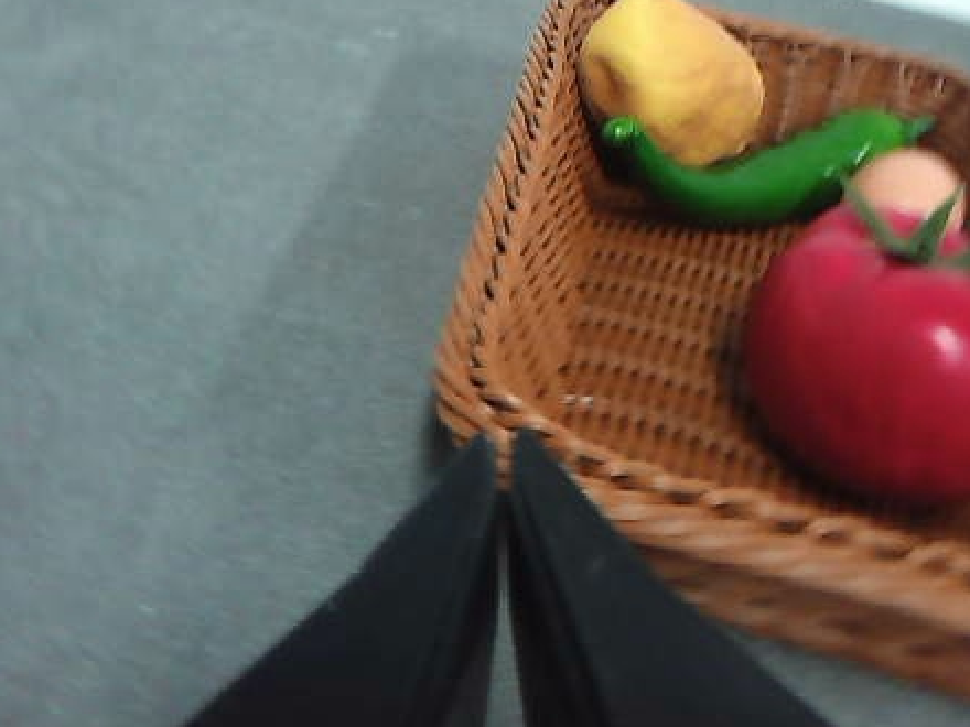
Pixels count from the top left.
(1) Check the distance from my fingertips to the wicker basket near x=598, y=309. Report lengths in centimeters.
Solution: 21.1
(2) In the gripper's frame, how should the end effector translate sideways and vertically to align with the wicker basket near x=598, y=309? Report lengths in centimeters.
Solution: 3.0 to the right and 7.3 down
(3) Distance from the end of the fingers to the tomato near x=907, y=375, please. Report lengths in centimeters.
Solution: 15.5
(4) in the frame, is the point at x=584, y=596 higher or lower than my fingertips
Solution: lower
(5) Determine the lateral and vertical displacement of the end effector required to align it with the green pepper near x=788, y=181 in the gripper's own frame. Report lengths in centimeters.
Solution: 10.7 to the right and 4.9 down
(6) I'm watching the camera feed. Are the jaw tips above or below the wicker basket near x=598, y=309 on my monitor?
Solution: below
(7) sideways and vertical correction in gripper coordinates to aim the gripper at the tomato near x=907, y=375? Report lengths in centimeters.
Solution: 9.7 to the right and 4.9 down
